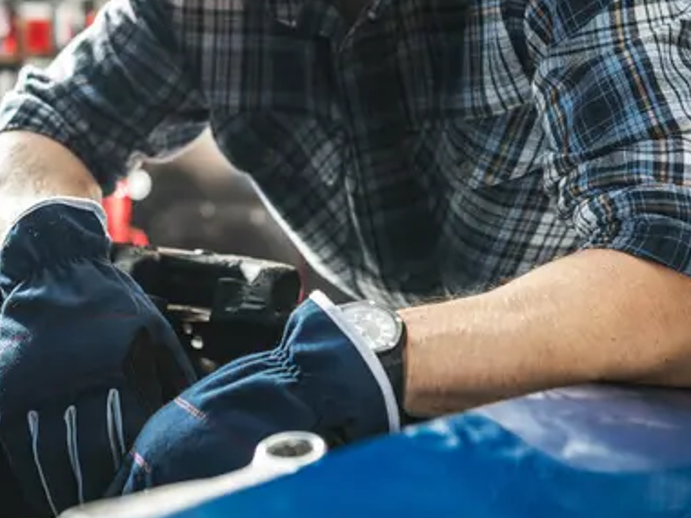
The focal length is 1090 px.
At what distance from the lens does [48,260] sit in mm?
790

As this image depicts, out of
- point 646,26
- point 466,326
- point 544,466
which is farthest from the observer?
point 646,26

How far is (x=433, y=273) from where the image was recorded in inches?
51.7

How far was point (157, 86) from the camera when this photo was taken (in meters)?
1.34

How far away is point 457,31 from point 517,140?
0.43ft

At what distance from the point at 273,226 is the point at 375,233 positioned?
2412 mm

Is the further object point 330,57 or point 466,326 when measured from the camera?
point 330,57

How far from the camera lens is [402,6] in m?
1.15

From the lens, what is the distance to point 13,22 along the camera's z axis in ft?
14.4

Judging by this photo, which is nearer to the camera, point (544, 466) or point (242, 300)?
point (544, 466)

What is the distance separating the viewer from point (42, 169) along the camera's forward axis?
4.05 ft

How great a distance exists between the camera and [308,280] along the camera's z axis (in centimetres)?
285

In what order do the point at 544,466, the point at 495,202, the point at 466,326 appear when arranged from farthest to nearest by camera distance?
the point at 495,202 → the point at 466,326 → the point at 544,466

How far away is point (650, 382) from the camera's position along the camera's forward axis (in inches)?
29.6

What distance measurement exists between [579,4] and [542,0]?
0.04 m

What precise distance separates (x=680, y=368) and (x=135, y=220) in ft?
11.1

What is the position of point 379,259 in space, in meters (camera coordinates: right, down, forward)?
(0.04, 0.00, 1.33)

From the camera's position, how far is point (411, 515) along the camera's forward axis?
461 millimetres

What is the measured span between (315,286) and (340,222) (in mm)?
1302

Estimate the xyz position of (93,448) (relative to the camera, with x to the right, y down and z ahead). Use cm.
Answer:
(-17, 12, 71)

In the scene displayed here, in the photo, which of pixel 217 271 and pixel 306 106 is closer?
pixel 217 271

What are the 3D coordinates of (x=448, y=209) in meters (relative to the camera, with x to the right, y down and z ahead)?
(0.12, -0.06, 1.25)

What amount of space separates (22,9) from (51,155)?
3.42 metres
